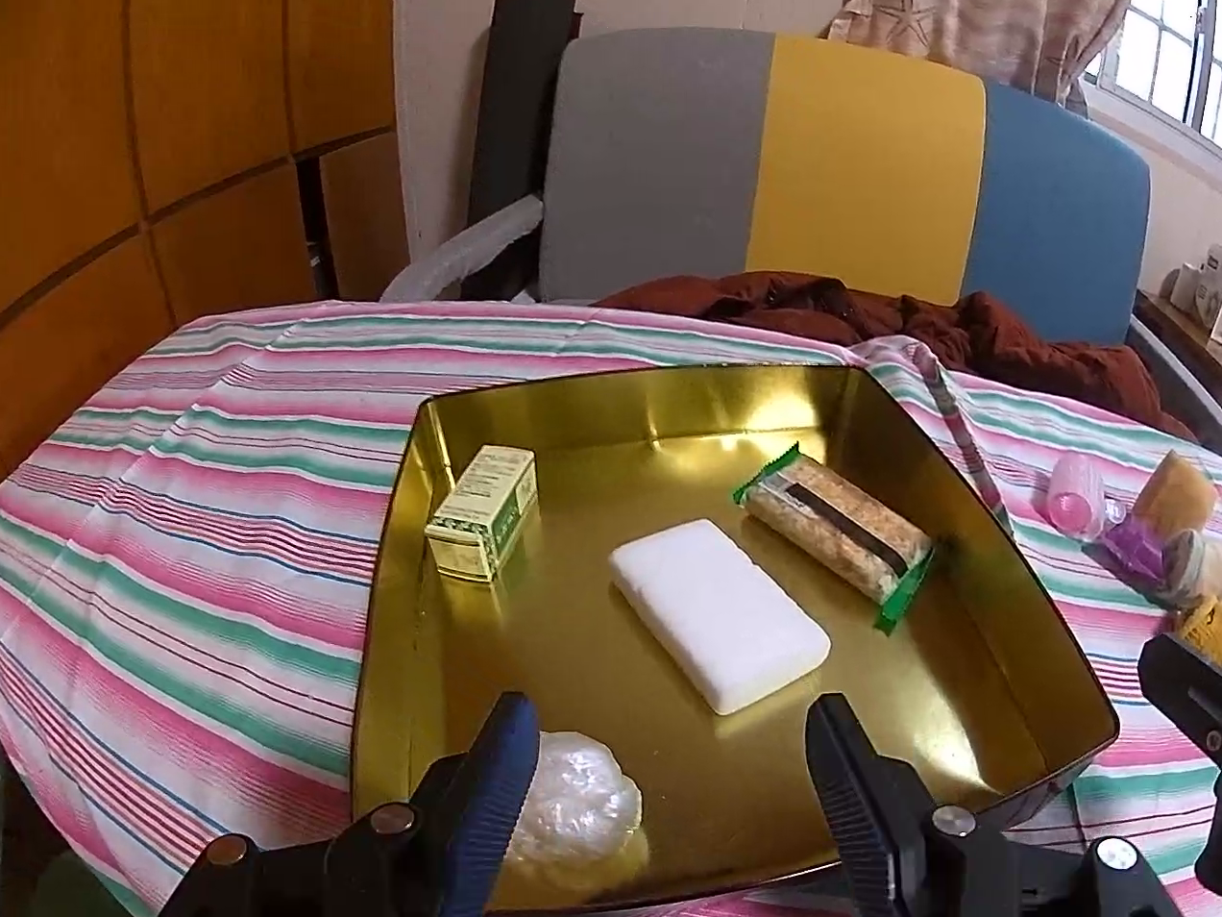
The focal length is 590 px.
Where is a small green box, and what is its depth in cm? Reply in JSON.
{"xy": [483, 512], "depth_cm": 27.2}
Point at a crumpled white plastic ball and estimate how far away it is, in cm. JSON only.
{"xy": [582, 802], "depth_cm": 16.6}
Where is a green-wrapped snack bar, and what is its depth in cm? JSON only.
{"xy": [837, 533], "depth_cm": 28.9}
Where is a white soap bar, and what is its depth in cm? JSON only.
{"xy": [718, 630], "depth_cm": 23.9}
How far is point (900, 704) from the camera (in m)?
0.243
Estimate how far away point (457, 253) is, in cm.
71.7
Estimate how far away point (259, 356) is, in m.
0.473
